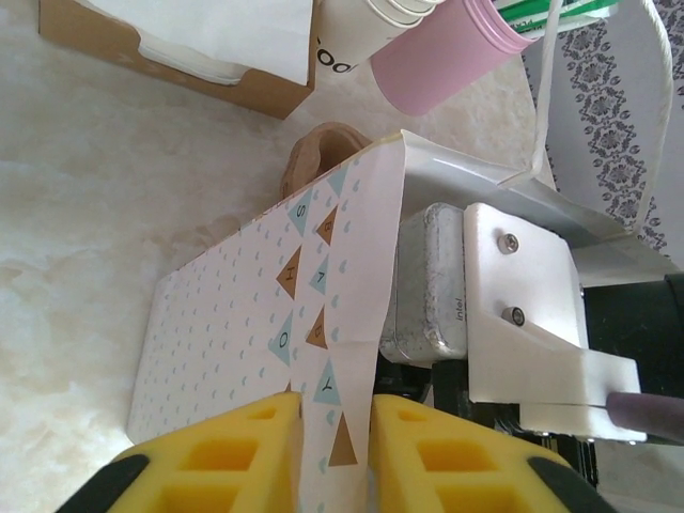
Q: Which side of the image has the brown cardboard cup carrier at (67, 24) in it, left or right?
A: left
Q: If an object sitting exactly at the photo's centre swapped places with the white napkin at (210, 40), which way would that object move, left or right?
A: left
